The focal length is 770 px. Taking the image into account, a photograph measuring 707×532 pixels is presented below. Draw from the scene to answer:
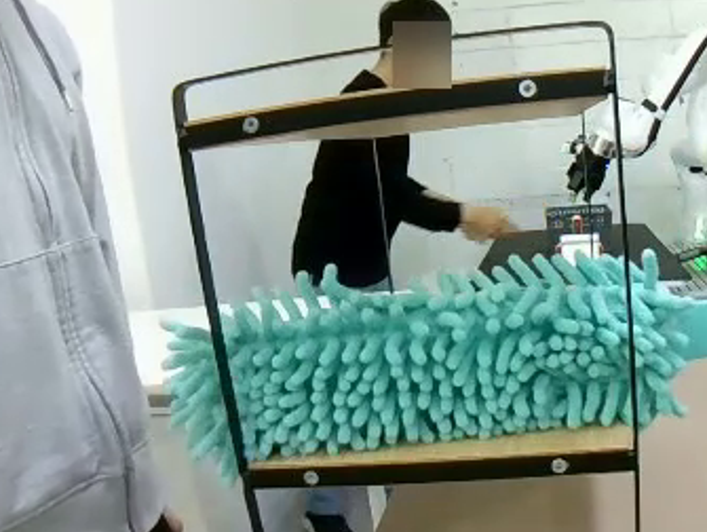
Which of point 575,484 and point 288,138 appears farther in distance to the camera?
point 575,484

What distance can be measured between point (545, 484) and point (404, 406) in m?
0.326

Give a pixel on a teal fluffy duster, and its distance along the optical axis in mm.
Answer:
(423,366), 390 mm

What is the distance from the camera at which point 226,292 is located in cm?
246.3

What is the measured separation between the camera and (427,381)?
390 millimetres

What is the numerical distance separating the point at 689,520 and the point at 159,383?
93.2cm

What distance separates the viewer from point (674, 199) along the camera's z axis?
3.240 meters

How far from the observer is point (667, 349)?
0.371 meters

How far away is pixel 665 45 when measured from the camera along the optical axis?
3.404 metres

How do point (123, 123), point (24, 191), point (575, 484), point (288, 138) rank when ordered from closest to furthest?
point (288, 138) → point (24, 191) → point (575, 484) → point (123, 123)

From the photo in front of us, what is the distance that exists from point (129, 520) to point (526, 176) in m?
3.235

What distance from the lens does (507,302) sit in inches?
15.30

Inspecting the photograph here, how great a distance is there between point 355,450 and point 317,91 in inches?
7.30

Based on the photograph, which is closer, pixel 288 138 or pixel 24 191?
pixel 288 138

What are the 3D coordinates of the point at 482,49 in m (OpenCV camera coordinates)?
(0.055, -0.098, 0.330)

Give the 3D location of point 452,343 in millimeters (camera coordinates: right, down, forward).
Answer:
(51, 39, 388)

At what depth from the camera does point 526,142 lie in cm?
360.2

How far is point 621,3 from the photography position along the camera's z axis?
342.0cm

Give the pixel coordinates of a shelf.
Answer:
(463, 463)
